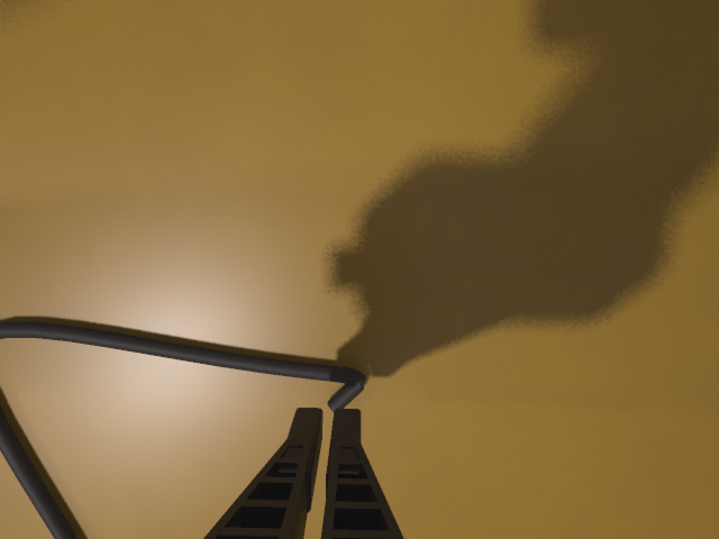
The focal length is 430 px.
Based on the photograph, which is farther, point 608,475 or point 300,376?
point 608,475

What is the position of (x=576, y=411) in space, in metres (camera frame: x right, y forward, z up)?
(0.101, 0.198, -0.066)

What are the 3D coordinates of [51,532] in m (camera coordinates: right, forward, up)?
(-0.137, 0.190, -0.117)

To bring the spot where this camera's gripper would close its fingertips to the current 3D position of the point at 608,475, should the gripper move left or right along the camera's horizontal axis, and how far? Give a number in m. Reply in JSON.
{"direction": "right", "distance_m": 0.131}

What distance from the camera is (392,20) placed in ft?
0.557

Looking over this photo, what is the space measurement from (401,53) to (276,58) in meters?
0.050

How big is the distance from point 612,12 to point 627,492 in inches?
8.49

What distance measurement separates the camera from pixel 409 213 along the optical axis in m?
0.181

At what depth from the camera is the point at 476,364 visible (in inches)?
7.58

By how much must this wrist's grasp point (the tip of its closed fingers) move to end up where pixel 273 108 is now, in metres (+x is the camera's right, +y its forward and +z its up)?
(-0.023, 0.014, 0.123)

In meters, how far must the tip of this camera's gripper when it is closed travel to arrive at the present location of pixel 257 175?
0.103

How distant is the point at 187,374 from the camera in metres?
0.188

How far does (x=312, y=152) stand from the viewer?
17.6 cm

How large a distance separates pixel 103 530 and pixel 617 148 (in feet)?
0.939

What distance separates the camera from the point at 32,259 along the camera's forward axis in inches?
7.01

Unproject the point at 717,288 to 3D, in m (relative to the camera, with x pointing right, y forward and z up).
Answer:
(0.161, 0.192, -0.008)

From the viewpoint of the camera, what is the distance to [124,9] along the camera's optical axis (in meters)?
0.165

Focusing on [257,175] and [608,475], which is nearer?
[257,175]

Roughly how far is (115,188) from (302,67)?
9.1cm

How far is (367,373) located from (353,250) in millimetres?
56

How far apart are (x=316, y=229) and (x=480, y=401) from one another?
0.354 feet

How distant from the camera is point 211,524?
199 mm

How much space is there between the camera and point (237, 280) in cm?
18.3
